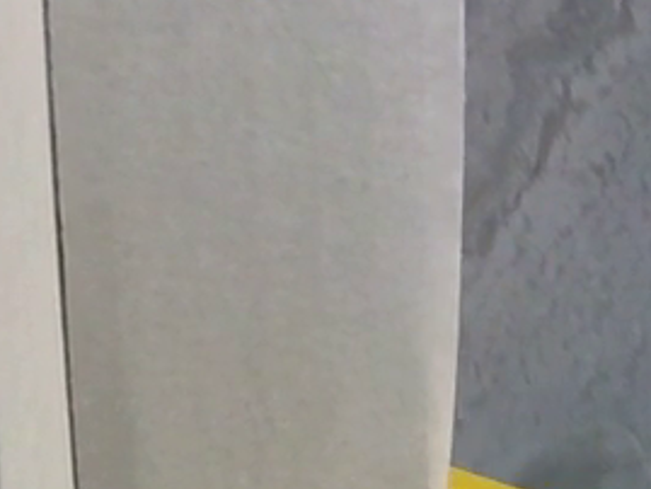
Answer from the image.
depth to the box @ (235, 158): 6.1cm
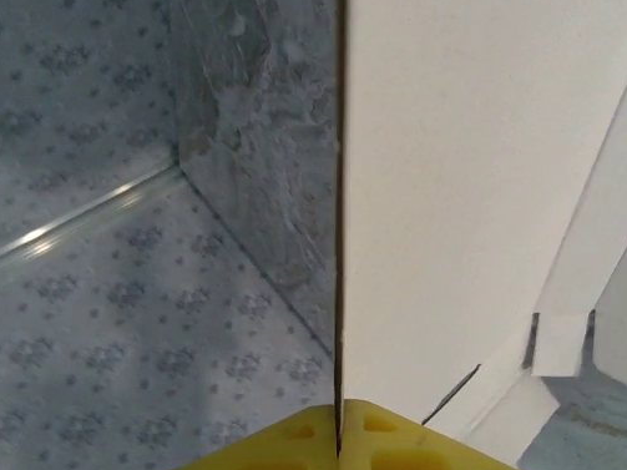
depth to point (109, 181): 68.5cm
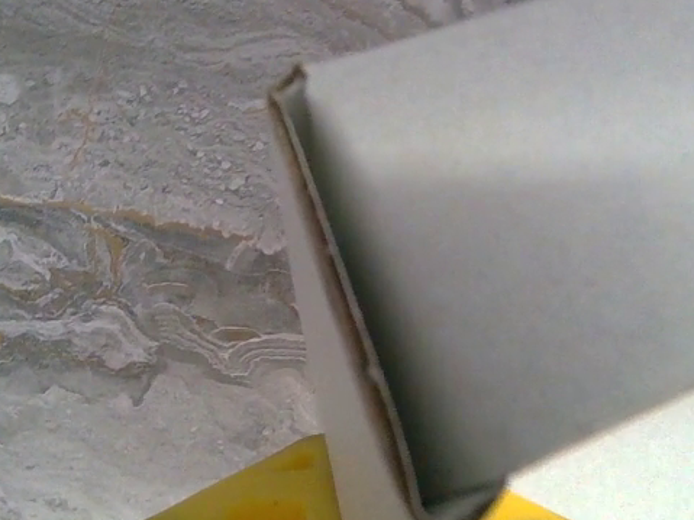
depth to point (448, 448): 4.6cm
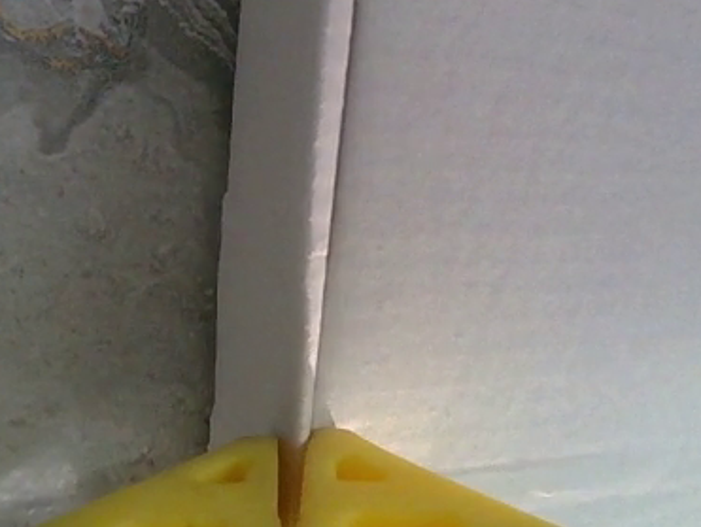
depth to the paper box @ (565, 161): 11.0cm
